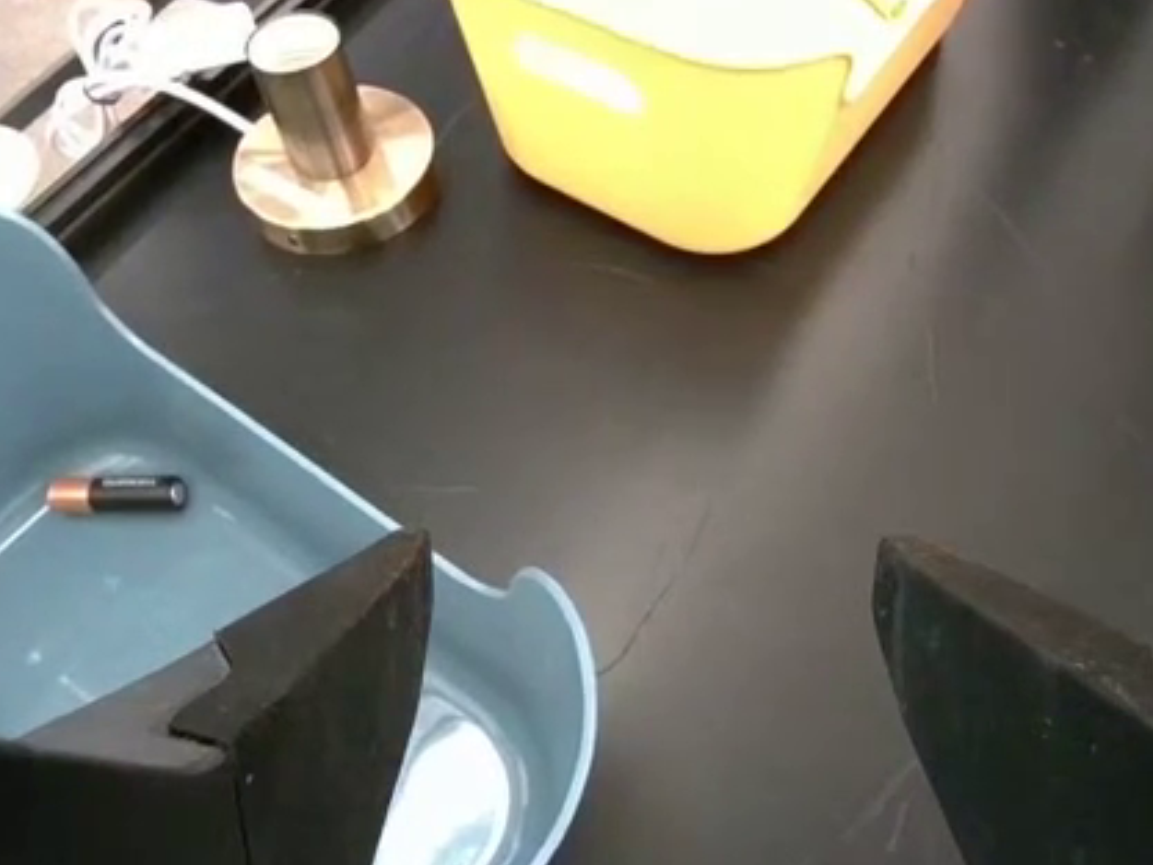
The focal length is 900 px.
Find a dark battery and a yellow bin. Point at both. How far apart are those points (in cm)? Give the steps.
Dark battery: at (106, 496), depth ≈ 36.0 cm
Yellow bin: at (689, 59), depth ≈ 33.9 cm
Difference in the image plane ≈ 28.7 cm
Depth difference = 36.0 - 33.9 = 2.1 cm
Straight-line distance = sqrt(difference in the image plane^2 + depth difference^2) = sqrt(28.7^2 + 2.1^2) = 28.8 cm
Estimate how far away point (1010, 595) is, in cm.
8.7
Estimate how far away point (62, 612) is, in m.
0.348
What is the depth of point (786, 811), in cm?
30.0
